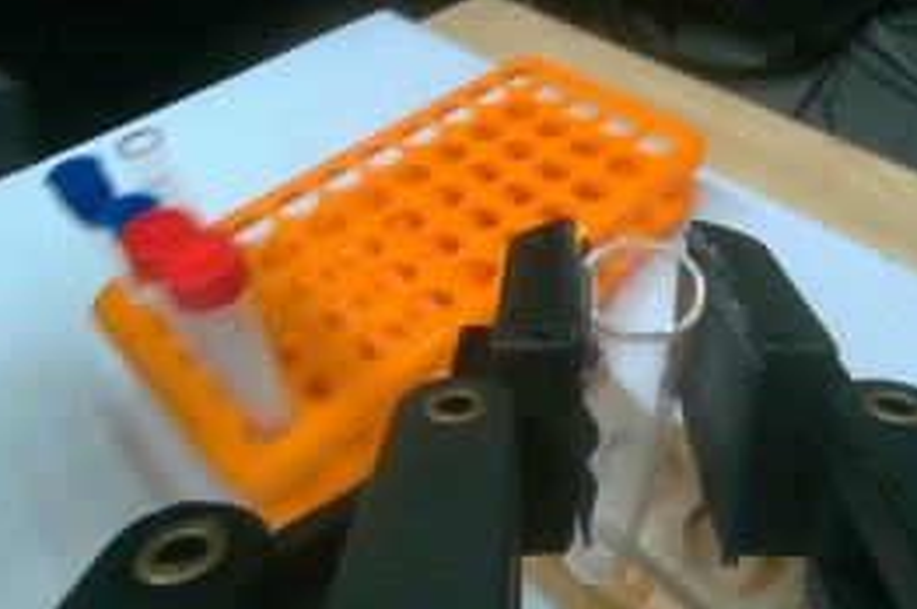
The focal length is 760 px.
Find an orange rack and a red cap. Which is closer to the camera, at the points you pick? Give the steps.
Orange rack: at (372, 239), depth ≈ 30.9 cm
Red cap: at (204, 271), depth ≈ 18.9 cm
Compare the depths: 18.9 < 30.9
Closer to the camera: red cap
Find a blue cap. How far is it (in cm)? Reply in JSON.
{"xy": [78, 183], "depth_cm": 22.6}
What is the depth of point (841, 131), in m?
1.504
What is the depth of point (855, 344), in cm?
31.9
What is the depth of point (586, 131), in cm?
35.8
